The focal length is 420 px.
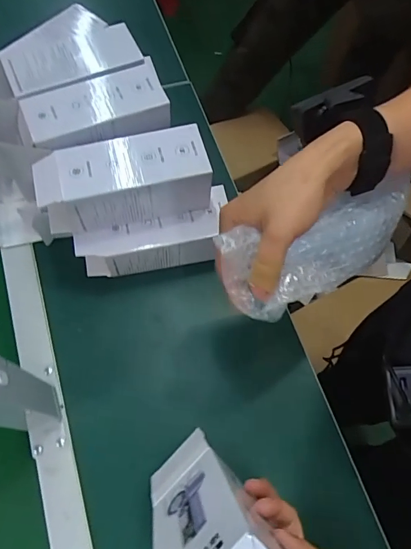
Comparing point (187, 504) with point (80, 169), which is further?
point (80, 169)

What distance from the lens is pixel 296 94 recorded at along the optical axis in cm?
176.9

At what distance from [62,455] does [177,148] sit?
0.363 m

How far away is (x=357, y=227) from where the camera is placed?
0.356 meters

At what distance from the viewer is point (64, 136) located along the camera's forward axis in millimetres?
457

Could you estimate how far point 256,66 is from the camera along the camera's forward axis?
0.996 metres

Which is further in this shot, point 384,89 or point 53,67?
point 384,89

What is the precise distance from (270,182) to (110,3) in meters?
1.333

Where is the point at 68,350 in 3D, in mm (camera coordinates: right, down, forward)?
(-169, 94, 525)

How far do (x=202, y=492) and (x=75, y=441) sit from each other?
0.218 meters

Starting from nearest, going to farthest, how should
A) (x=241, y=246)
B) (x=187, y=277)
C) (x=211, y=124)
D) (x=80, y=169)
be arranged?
(x=241, y=246) < (x=80, y=169) < (x=187, y=277) < (x=211, y=124)

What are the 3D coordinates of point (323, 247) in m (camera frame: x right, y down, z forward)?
(0.095, -0.021, 0.341)

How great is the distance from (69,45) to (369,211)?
0.400m

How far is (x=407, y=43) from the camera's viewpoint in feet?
3.862

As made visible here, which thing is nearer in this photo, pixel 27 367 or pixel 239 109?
pixel 27 367

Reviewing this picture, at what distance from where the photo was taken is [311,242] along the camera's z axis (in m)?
0.338

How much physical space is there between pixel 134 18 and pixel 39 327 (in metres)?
1.297

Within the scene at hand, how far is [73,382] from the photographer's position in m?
0.512

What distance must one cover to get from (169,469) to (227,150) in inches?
33.84

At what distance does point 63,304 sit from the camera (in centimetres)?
54.6

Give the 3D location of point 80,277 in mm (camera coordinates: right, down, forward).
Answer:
(-164, 3, 555)

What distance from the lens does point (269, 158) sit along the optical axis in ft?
3.652

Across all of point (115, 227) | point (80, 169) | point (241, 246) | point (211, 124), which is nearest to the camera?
point (241, 246)
